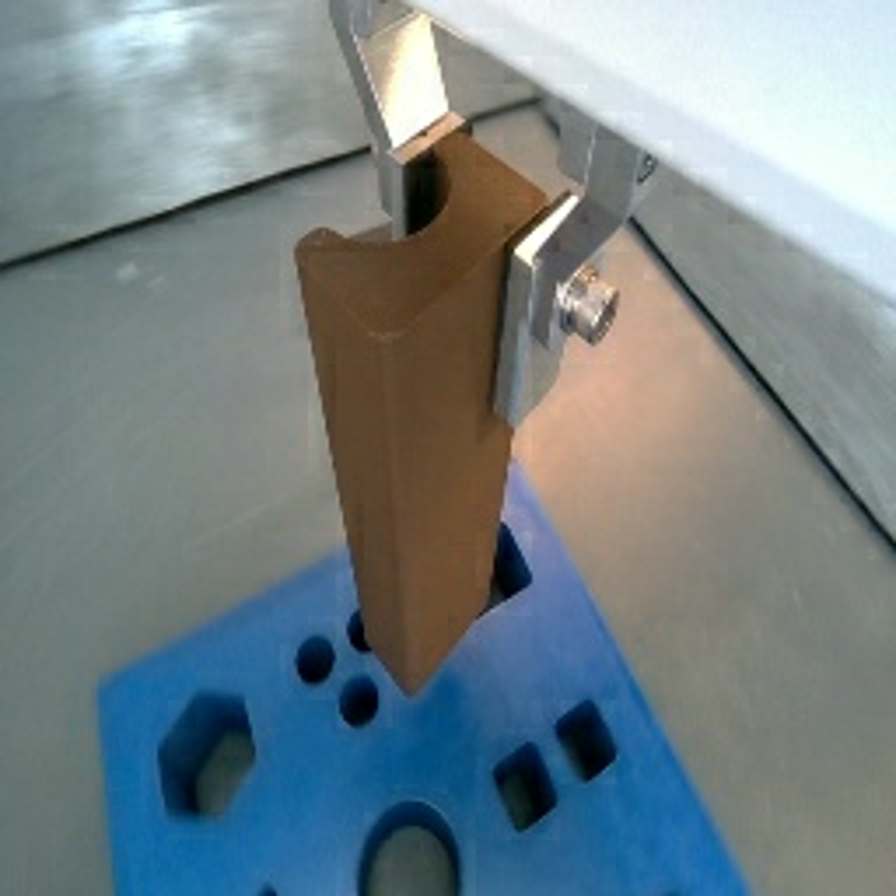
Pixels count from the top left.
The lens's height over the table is 30.7 cm.
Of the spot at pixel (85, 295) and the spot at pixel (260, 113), the spot at pixel (260, 113) is higher.
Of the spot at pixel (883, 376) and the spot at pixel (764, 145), the spot at pixel (883, 376) is lower.
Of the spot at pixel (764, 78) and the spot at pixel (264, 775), the spot at pixel (764, 78) is higher.
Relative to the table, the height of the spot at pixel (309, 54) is 6.3 cm.
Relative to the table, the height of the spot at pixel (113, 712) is 4.9 cm.
